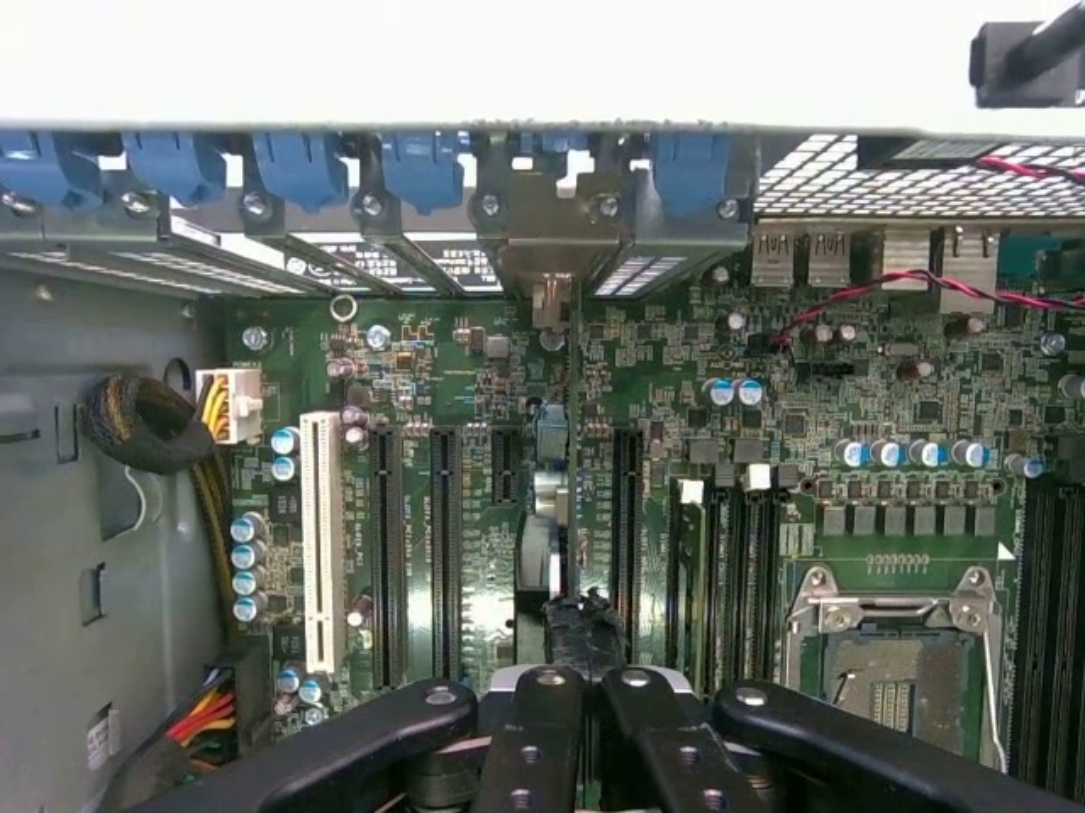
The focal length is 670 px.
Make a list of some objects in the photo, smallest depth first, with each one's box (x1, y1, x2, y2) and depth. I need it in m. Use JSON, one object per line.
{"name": "blue plastic clip", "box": [253, 132, 349, 213], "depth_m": 0.101}
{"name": "blue plastic clip", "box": [0, 130, 103, 210], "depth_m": 0.102}
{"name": "blue plastic clip", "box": [649, 134, 731, 217], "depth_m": 0.102}
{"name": "blue plastic clip", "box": [381, 130, 465, 215], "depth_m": 0.102}
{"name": "blue plastic clip", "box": [122, 132, 227, 207], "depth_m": 0.102}
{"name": "black braided cable bundle", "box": [83, 374, 215, 474], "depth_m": 0.170}
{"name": "red wire", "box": [168, 693, 234, 740], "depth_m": 0.208}
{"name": "white power connector", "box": [195, 368, 263, 445], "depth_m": 0.209}
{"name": "white expansion slot", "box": [300, 412, 346, 672], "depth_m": 0.217}
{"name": "black expansion slot", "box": [370, 427, 407, 688], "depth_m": 0.224}
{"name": "black expansion slot", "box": [492, 427, 520, 505], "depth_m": 0.225}
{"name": "green motherboard", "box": [227, 279, 1080, 767], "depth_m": 0.226}
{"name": "black expansion slot", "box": [710, 486, 780, 684], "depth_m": 0.228}
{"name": "black expansion slot", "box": [610, 429, 644, 662], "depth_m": 0.228}
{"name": "black memory slot", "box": [431, 429, 463, 679], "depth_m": 0.229}
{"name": "black memory slot", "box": [665, 479, 683, 669], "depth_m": 0.231}
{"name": "black expansion slot", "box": [1009, 478, 1085, 803], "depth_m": 0.235}

